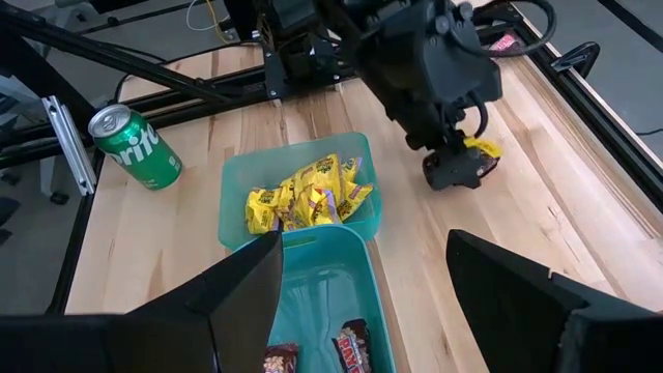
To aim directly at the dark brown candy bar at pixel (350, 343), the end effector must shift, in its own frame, down.
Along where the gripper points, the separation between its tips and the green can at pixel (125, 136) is 31.5 cm.
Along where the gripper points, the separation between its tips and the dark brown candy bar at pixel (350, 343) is 16.5 cm.
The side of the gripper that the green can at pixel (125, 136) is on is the left.
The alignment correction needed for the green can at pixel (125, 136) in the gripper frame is 27.6 cm left and 3.2 cm down.
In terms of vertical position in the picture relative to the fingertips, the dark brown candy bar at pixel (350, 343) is further down.
